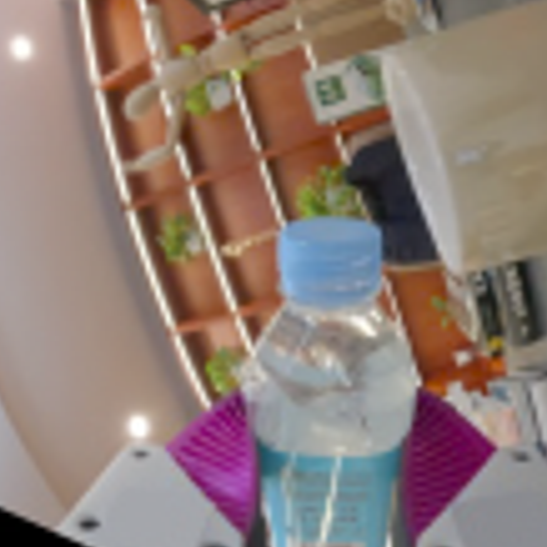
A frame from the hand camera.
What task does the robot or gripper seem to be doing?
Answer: Gripping a bottle
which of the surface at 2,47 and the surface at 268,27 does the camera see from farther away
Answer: the surface at 2,47
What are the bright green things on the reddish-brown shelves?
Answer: They are small plants.
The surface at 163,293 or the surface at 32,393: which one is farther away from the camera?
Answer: the surface at 163,293
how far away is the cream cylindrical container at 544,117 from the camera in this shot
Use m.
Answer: 0.09 metres
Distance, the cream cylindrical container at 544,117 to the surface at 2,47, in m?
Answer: 2.60 metres
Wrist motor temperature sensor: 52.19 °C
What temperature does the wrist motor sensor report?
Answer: The wrist motor sensor reports 52.19 °C.
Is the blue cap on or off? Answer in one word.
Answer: On
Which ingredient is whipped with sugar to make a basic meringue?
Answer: Egg whites
